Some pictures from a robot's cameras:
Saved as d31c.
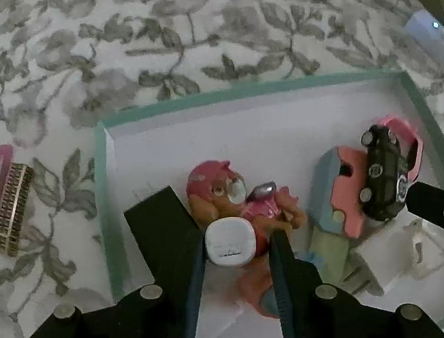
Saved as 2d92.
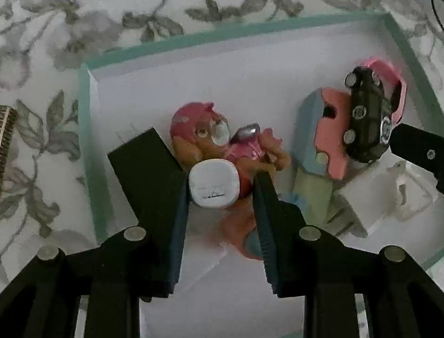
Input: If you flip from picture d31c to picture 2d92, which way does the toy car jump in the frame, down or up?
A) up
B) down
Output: A
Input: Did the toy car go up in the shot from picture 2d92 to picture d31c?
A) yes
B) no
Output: B
